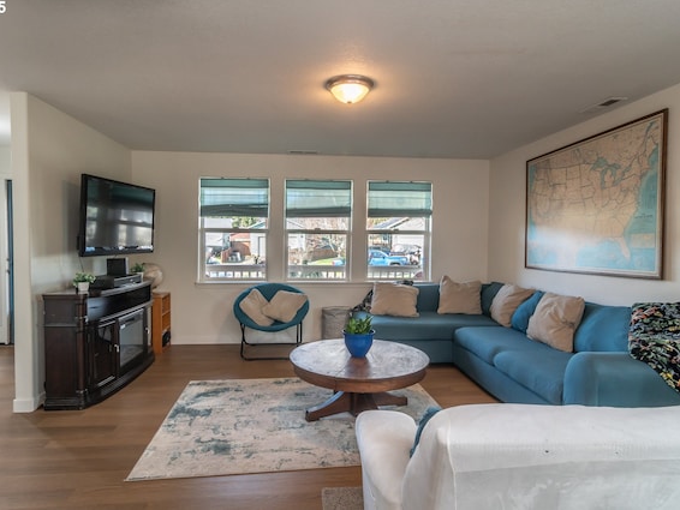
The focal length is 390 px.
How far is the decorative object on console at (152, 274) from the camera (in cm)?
472.7
